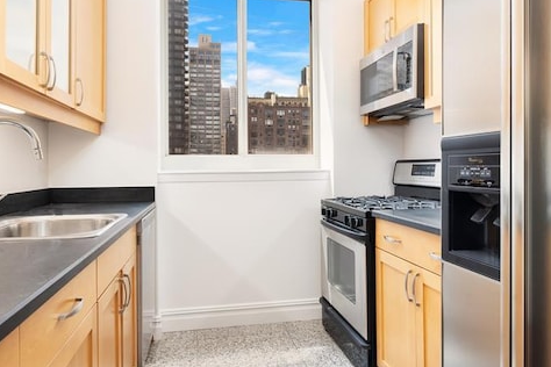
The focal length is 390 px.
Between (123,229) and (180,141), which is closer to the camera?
(123,229)

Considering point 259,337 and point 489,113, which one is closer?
point 489,113

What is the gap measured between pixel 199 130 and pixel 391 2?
1.57 m

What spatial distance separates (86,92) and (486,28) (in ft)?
6.16

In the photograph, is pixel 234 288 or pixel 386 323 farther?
pixel 234 288

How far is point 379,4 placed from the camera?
2.54m

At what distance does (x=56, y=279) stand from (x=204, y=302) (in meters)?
2.05

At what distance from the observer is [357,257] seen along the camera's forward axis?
209 cm

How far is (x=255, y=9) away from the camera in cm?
301

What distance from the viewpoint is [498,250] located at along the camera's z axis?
1279mm

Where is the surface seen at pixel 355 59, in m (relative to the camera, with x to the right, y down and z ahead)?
(0.57, -0.88, 2.78)

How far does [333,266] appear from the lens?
99.9 inches

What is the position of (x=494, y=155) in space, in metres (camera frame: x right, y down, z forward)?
(0.63, -0.08, 1.13)

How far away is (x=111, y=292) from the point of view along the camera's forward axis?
1.38m

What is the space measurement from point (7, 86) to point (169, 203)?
1.48 meters

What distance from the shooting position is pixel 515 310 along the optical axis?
1.02 meters

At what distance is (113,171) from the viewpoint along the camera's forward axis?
252cm

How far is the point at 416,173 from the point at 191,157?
159 centimetres

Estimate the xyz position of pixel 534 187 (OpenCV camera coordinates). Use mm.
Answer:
(635, 9, 967)

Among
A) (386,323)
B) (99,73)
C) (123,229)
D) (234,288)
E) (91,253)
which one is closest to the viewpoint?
(91,253)

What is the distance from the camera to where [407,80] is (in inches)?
82.5

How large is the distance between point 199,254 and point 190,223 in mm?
226

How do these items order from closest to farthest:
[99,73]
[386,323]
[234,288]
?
[386,323], [99,73], [234,288]
